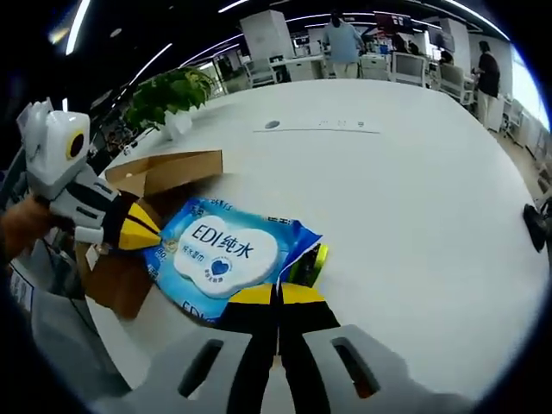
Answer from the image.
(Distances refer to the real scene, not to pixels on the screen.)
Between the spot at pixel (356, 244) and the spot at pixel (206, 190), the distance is 254 mm.
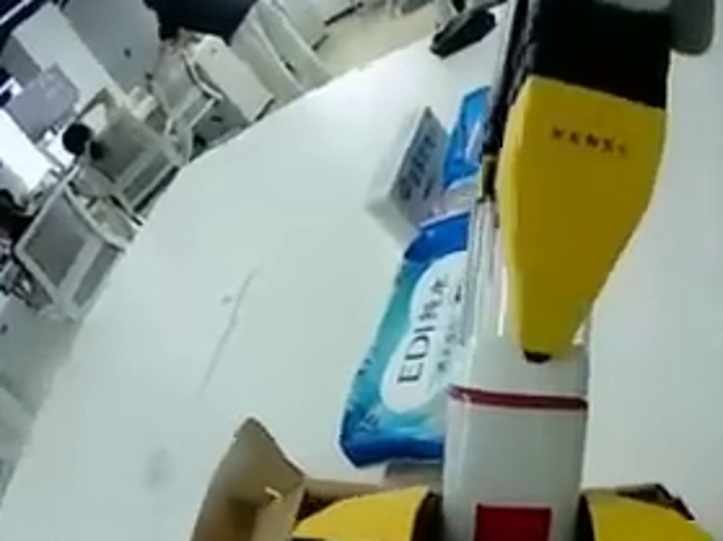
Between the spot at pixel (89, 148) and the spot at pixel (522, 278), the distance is 3230 mm.
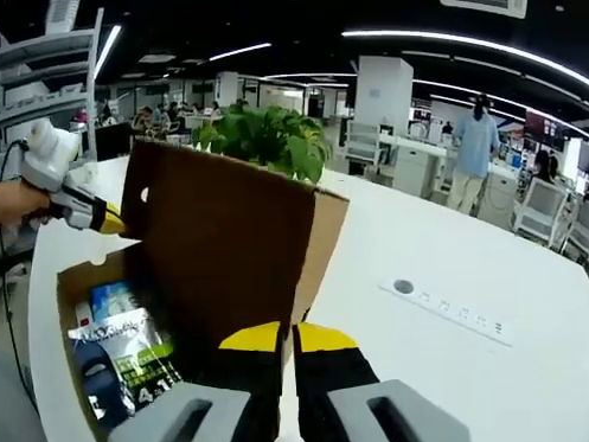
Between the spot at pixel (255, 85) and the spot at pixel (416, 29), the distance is 4121 mm.
